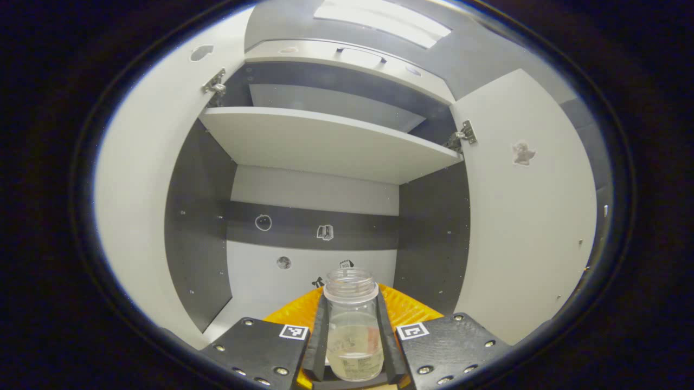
The depth of point (379, 85) is 18 centimetres.
Point (349, 80) sits 17 centimetres from the camera.
Point (318, 73) is at a depth of 16 centimetres.
